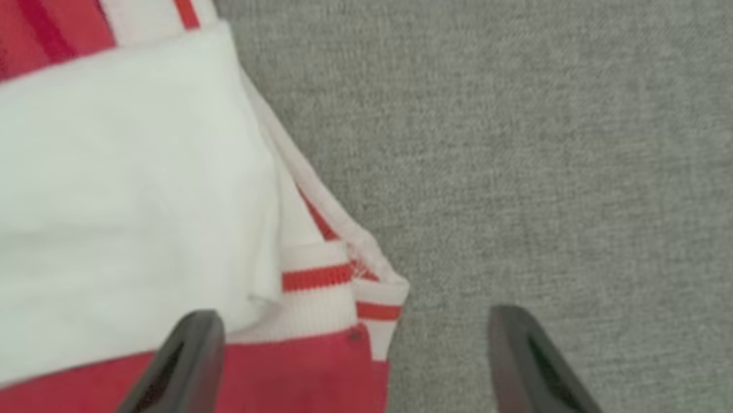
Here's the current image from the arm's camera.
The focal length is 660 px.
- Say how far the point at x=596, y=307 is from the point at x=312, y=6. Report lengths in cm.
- Just about 9.0 centimeters.
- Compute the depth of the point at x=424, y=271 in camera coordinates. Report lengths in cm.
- It's about 14.2 centimeters away.
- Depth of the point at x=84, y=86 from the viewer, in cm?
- That's 11.7 centimeters.
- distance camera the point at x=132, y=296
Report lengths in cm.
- Somewhere near 11.6 centimeters.
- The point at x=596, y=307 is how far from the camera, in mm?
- I'd say 146 millimeters.
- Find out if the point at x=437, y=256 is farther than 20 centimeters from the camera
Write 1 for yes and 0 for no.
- 0
